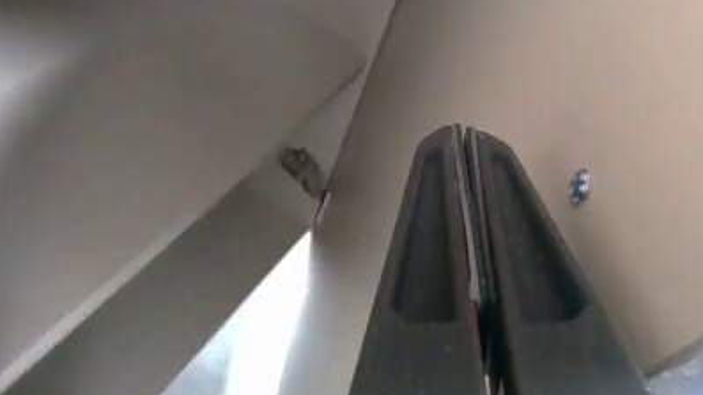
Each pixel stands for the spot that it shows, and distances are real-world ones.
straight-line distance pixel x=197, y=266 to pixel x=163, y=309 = 0.060 m
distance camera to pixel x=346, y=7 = 0.489 m
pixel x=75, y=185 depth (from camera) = 0.370 m
